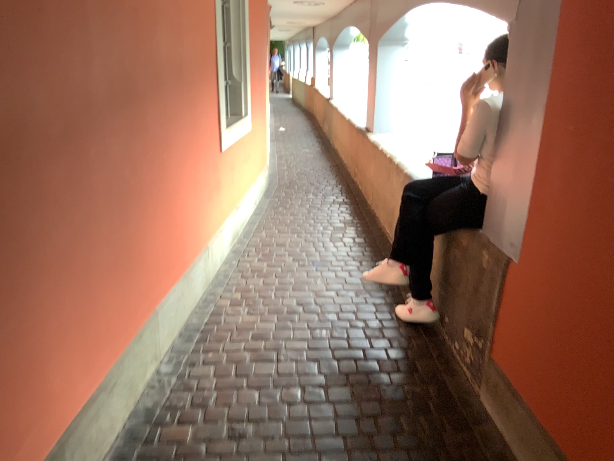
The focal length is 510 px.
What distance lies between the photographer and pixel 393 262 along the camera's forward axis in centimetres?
248

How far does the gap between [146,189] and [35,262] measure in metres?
0.80

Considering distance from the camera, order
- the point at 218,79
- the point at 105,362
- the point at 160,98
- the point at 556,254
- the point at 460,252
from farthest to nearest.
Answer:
1. the point at 218,79
2. the point at 460,252
3. the point at 160,98
4. the point at 105,362
5. the point at 556,254

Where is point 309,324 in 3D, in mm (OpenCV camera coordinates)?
(40, 502, 2732)

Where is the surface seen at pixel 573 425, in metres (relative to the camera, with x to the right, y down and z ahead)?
(0.81, 0.58, 1.51)

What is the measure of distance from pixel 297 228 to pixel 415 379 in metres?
2.17

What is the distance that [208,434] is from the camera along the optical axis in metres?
1.92

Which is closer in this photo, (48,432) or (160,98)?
(48,432)

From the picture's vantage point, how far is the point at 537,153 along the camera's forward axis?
1.75 m

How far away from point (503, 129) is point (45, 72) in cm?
160

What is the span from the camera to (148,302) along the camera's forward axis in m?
2.21

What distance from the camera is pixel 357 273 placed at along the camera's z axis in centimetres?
336

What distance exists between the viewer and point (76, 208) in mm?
1562

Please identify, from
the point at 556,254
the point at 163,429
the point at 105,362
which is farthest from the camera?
the point at 163,429

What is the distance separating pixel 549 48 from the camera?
1.65 metres

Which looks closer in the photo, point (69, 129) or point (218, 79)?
point (69, 129)

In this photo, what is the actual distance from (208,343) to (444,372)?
1.14m

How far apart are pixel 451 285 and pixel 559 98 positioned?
1134mm

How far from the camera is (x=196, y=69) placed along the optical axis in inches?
108

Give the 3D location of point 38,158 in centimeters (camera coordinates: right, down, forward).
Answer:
(-70, -19, 135)

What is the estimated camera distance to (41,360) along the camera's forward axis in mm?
1393

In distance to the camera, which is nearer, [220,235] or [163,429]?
[163,429]

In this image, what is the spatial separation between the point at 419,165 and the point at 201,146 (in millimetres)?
2006
